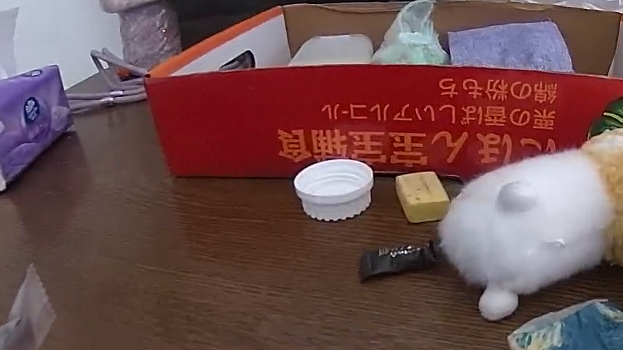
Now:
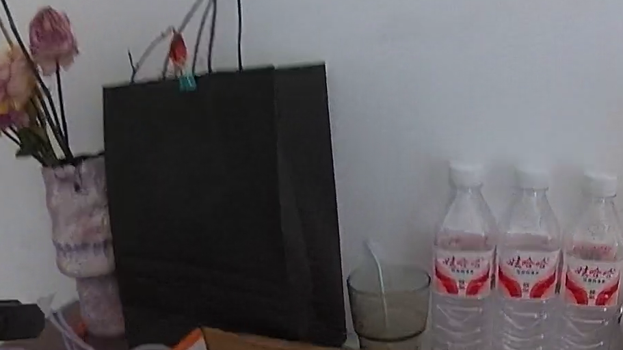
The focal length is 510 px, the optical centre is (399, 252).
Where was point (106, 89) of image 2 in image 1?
out of view
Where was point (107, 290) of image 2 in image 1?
[160, 17]
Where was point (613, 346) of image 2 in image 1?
out of view
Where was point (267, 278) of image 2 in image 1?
out of view
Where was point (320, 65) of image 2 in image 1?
out of view
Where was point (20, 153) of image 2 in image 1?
out of view
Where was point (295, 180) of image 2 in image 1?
out of view
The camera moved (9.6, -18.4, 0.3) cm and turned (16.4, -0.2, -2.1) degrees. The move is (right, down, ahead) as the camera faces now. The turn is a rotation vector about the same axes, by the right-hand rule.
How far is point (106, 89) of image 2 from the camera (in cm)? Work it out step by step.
Match in image 1: out of view, so can't triangulate
Depth: about 47.8 cm
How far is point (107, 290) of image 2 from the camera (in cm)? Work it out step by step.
Match in image 1: (160, 17)
Lens distortion: too large to triangulate
Depth: about 58.3 cm
